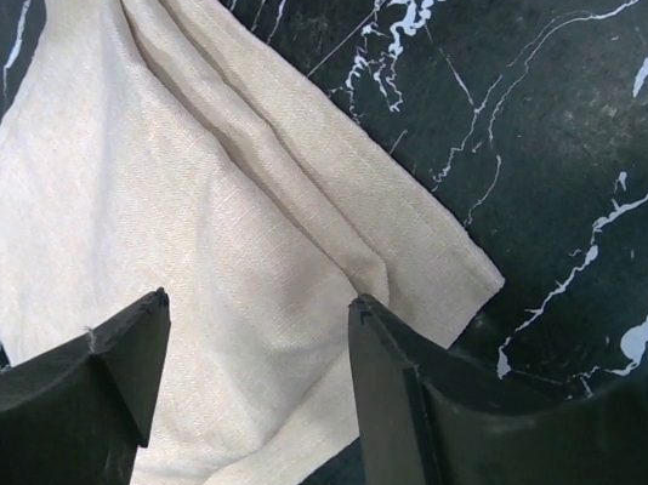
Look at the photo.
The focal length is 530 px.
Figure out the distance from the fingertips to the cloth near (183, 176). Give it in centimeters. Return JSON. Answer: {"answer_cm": 7.9}
